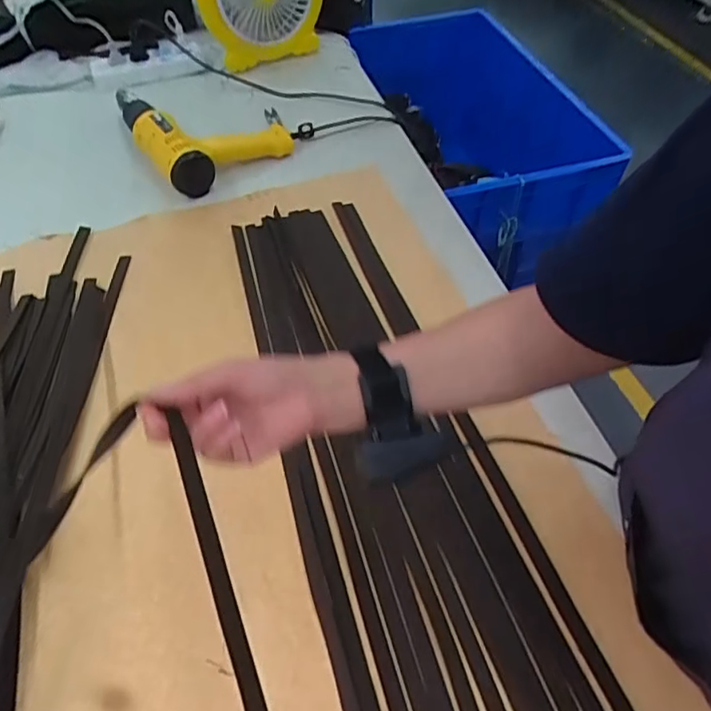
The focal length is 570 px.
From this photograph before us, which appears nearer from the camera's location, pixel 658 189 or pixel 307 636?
pixel 658 189

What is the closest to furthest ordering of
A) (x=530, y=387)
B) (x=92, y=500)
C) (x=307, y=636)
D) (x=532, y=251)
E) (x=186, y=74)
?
(x=530, y=387)
(x=307, y=636)
(x=92, y=500)
(x=186, y=74)
(x=532, y=251)

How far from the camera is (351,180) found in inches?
32.08

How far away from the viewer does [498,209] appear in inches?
49.56

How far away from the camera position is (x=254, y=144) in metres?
0.836

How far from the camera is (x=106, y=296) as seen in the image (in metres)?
0.745

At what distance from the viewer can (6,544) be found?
505mm

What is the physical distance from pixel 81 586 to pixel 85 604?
0.017m

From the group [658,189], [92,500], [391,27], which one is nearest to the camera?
[658,189]

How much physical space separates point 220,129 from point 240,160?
0.324 m

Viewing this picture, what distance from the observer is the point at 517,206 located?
126.0 cm

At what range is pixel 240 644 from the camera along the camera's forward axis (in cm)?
34.0

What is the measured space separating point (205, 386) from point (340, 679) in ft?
0.883

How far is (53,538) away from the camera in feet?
1.740

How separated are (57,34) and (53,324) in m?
0.727

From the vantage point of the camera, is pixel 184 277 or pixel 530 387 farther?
pixel 184 277

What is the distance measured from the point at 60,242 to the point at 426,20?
1.282 m

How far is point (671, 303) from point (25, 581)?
58.1 cm

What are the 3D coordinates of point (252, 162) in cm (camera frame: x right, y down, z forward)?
(-15.9, -29.8, 87.3)

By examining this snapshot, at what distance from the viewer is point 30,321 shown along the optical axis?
2.299 ft

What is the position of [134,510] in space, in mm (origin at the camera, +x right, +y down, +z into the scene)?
(-213, 150, 545)

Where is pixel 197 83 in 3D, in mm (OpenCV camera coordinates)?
(-279, -480, 998)

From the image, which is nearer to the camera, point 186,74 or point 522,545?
point 522,545
